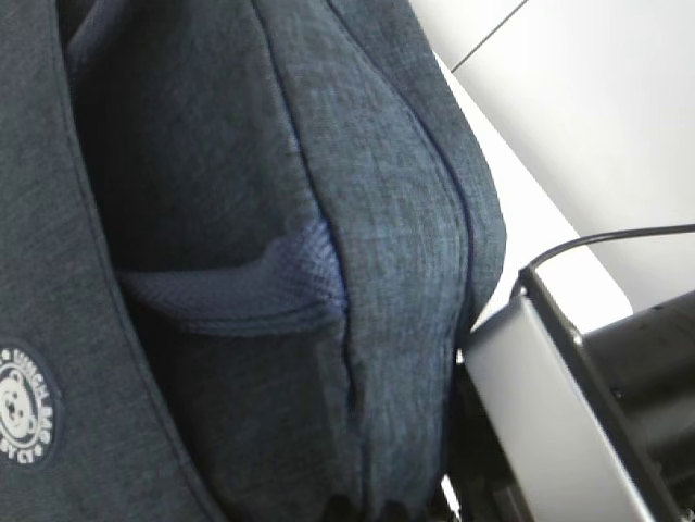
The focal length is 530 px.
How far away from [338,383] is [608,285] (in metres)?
0.543

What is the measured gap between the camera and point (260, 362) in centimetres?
12.9

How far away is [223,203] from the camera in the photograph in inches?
5.32

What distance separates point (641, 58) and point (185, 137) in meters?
0.566

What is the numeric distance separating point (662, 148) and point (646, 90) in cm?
6.5

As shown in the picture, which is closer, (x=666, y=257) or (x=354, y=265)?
(x=354, y=265)

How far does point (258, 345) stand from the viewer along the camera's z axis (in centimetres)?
12.9

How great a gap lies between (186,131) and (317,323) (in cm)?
6.4

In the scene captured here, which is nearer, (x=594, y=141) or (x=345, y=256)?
(x=345, y=256)

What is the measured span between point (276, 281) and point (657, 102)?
582 mm

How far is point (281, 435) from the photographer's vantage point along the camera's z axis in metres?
0.127

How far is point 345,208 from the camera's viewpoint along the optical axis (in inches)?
4.73

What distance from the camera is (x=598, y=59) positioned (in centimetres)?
57.9

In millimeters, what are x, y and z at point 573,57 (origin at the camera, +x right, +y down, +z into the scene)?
(249, -204, 591)

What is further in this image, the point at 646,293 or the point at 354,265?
the point at 646,293

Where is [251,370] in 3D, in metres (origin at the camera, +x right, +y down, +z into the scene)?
(-0.023, 0.031, 0.131)

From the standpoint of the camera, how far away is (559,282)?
0.524 meters

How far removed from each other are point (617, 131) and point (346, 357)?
0.582 metres

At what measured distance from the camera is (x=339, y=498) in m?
0.119

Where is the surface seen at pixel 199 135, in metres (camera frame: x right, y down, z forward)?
(-0.038, -0.028, 0.139)

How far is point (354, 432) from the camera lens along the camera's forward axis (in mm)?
120
